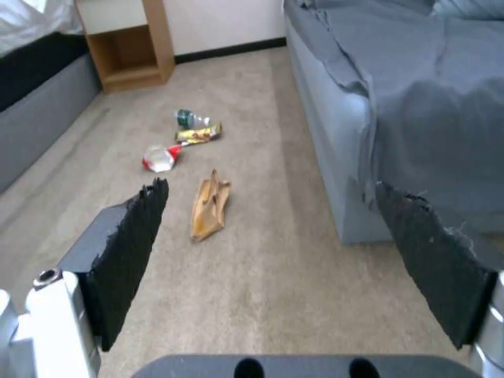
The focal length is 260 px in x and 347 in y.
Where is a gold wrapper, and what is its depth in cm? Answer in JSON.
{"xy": [186, 137], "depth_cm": 110.3}
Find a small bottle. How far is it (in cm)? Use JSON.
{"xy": [188, 119], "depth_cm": 115.5}
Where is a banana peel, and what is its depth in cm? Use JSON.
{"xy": [207, 219], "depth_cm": 72.8}
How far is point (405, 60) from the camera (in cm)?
51.6
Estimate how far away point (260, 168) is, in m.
0.928
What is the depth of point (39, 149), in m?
1.165
